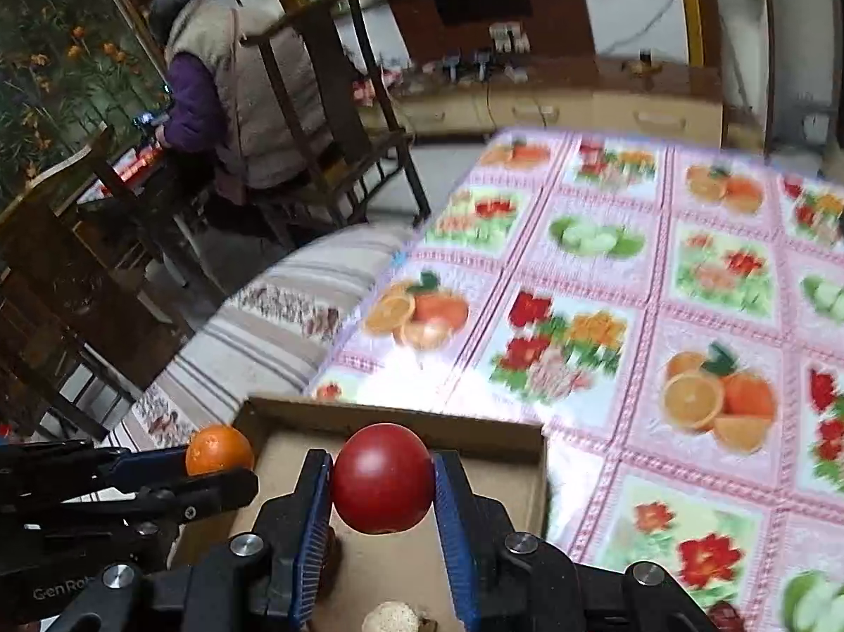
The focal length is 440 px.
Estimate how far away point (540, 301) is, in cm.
32.0
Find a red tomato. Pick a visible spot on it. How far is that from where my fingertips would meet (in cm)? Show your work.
Where the fingertips would meet: at (382, 470), depth: about 12.9 cm
Red tomato: at (381, 471), depth: about 11.3 cm
Forward = object depth - fingertip depth = 11.3 - 12.9 = -1.6 cm
Right of the fingertips: about 0.0 cm
Down from the fingertips: about -0.4 cm
Straight-line distance = sqrt(forward^2 + right^2 + down^2) = sqrt((-1.6)^2 + 0.0^2 + (-0.4)^2) = 1.6 cm
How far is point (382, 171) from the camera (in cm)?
132.8
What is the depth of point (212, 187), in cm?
139.0
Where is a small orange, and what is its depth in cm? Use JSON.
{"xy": [217, 446], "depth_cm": 18.3}
